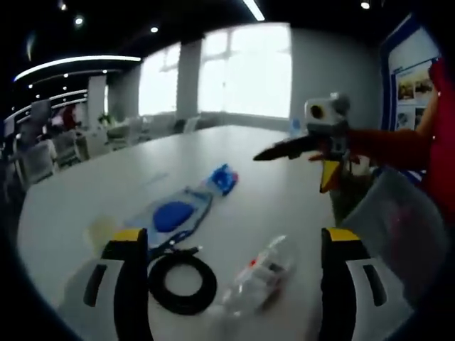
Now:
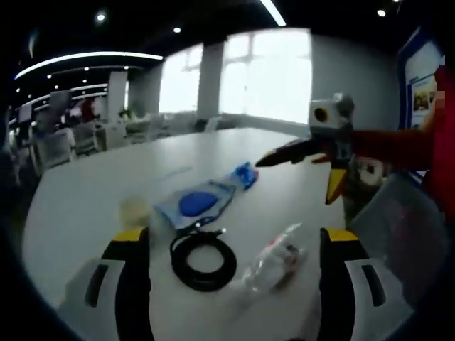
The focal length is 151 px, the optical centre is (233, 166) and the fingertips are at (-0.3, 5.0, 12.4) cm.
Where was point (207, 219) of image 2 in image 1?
[183, 235]
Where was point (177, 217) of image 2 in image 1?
[151, 234]
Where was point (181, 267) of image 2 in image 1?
[158, 289]
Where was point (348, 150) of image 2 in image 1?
[343, 144]
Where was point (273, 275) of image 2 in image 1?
[257, 295]
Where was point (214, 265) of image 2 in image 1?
[192, 287]
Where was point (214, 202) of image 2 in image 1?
[190, 213]
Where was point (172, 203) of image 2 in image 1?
[146, 217]
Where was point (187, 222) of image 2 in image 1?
[162, 238]
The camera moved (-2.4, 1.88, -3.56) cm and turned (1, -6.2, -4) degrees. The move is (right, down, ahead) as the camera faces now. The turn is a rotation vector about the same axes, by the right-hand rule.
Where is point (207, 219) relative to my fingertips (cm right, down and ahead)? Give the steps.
In image 1: (183, 235)
Lens distortion: too large to triangulate
Depth ≈ 30.6 cm
Right of the camera ≈ -5.5 cm
Down from the camera ≈ 11.4 cm
From the fingertips = (right, down, depth) - fingertips = (-5.5, 11.4, 30.6) - (-0.3, 5.0, 12.4) = (-5.2, 6.4, 18.2) cm
Is that point where the fingertips would close? no
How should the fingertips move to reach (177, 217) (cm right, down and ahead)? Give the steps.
In image 1: (151, 234)
Lens distortion: too large to triangulate
Depth ≈ 29.0 cm
Right of the camera ≈ -11.9 cm
Down from the camera ≈ 10.8 cm
From the fingertips = (right, down, depth) - fingertips = (-11.9, 10.8, 29.0) - (-0.3, 5.0, 12.4) = (-11.6, 5.8, 16.6) cm
Is that point where the fingertips would close? no
